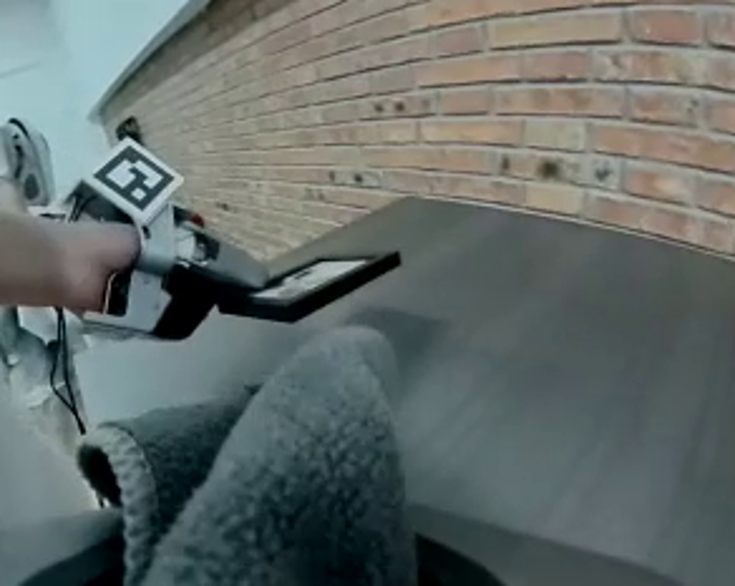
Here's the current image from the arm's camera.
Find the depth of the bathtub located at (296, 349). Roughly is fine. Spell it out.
Not found.

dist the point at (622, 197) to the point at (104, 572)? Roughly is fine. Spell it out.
Thirty-one inches.

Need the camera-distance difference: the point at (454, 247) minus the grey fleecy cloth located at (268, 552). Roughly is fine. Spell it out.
Twenty-four inches.

